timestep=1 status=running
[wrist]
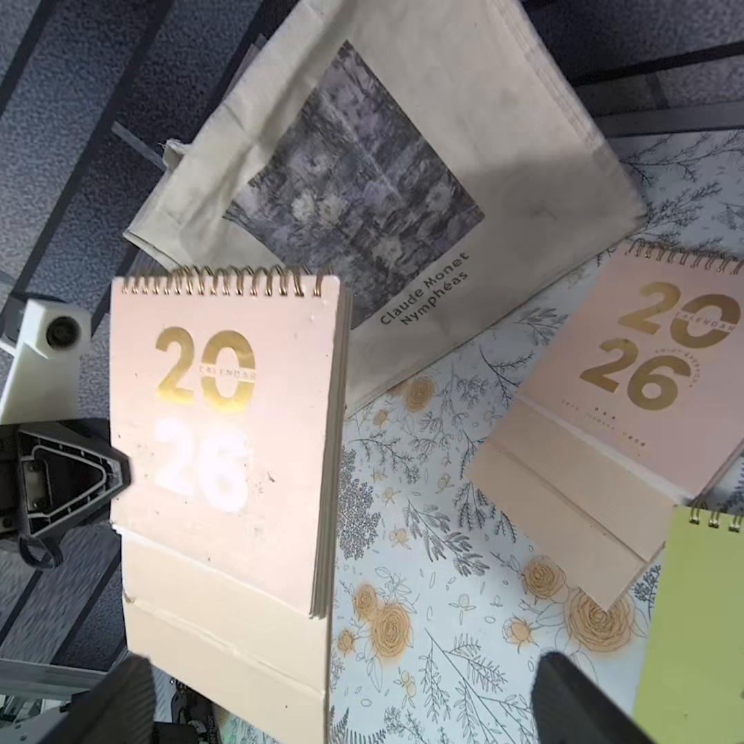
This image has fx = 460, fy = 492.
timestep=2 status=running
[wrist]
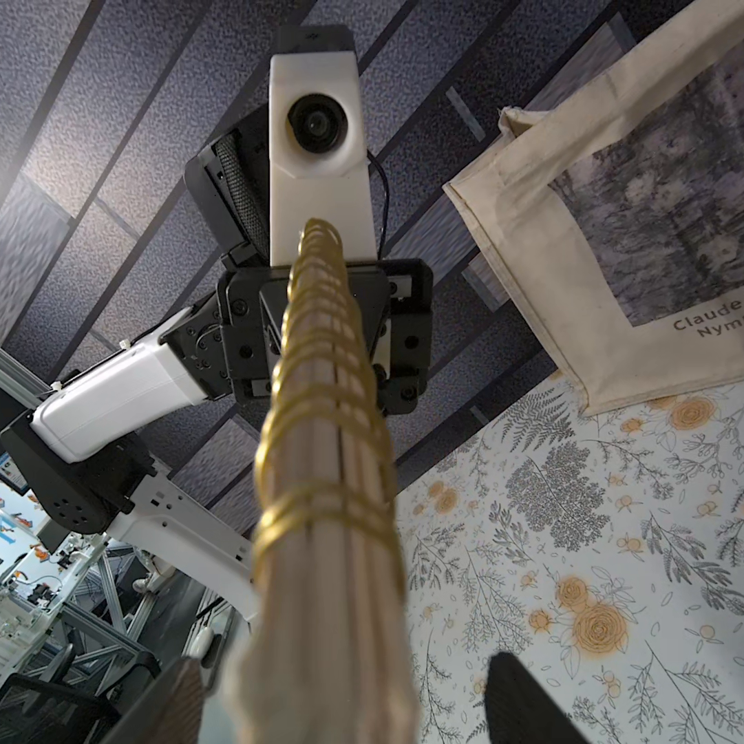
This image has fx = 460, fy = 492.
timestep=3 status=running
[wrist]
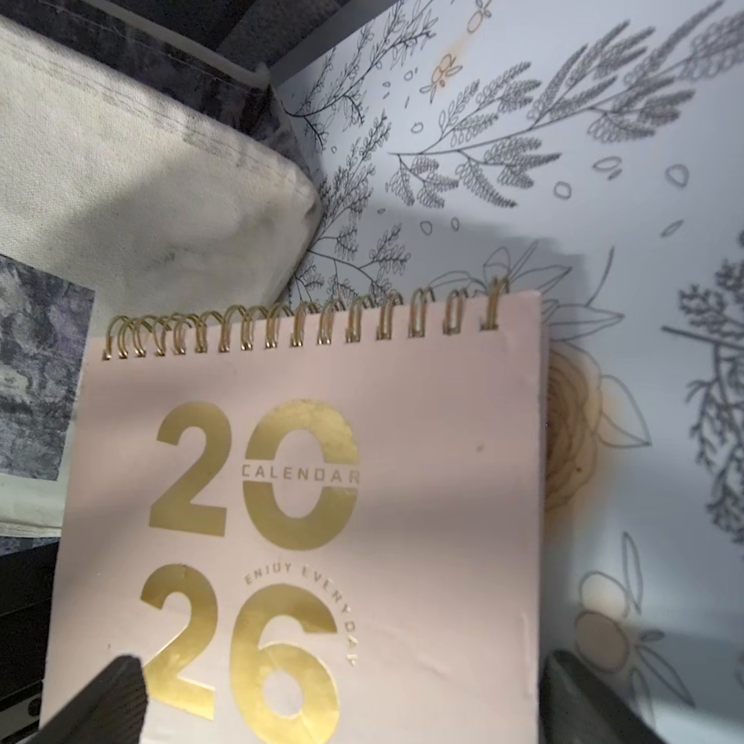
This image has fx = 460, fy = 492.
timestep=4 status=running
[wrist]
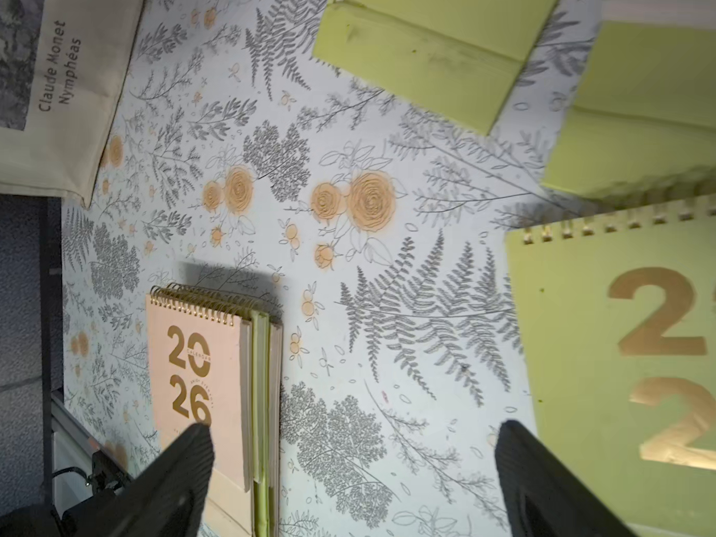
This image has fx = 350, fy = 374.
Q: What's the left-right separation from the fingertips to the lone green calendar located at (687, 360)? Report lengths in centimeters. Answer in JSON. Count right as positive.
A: {"right_cm": 14}
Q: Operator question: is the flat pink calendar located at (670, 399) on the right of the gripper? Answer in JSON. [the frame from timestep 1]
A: {"estimate": true}
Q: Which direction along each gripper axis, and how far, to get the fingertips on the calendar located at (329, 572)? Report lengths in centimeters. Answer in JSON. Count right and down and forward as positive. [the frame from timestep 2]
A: {"right_cm": 0, "down_cm": -6, "forward_cm": -3}
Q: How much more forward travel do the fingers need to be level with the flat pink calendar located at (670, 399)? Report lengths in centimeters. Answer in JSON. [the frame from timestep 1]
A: {"estimate_cm": 21}
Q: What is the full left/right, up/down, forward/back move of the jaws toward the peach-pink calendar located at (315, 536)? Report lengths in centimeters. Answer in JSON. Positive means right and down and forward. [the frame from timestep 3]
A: {"right_cm": -1, "down_cm": -2, "forward_cm": 2}
